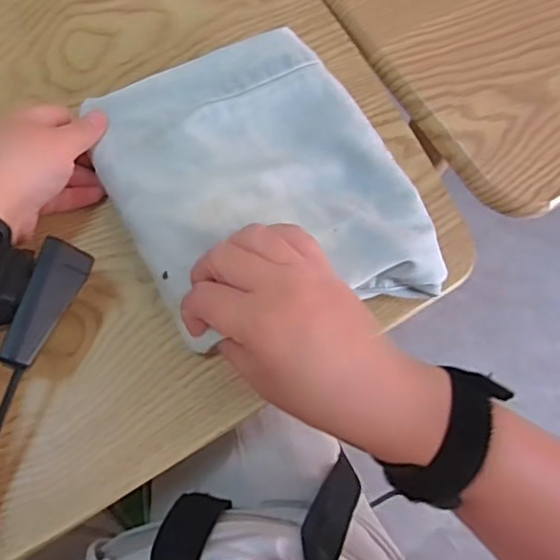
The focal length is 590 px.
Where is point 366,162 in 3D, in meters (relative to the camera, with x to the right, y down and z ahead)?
(0.052, -0.076, 0.386)

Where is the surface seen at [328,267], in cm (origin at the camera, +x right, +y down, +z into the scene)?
(2.4, -0.8, 33.1)

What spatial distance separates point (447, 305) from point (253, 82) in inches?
36.43

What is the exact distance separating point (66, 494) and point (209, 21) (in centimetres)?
34.7

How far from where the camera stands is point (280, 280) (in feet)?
1.00

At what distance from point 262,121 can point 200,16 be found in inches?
5.28

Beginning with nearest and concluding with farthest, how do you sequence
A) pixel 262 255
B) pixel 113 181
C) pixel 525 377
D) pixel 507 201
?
pixel 262 255 → pixel 113 181 → pixel 507 201 → pixel 525 377

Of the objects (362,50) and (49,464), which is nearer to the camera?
(49,464)

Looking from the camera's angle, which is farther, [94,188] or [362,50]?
[362,50]

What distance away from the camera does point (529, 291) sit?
4.303 ft

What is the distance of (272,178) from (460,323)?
93.4 cm

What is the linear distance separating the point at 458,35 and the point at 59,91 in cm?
31.5

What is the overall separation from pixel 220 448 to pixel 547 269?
1000mm

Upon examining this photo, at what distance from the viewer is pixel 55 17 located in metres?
0.41

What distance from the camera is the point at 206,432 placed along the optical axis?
0.37 meters

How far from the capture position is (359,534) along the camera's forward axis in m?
0.55

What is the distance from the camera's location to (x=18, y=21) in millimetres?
399

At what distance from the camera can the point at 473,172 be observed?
45.8cm

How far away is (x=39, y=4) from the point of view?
406 mm

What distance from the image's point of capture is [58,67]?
0.40 m

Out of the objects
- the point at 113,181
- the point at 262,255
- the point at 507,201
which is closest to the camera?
the point at 262,255

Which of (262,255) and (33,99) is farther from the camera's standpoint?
(33,99)

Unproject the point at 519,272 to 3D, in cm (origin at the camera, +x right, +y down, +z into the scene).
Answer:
(46.2, -2.6, 131.1)
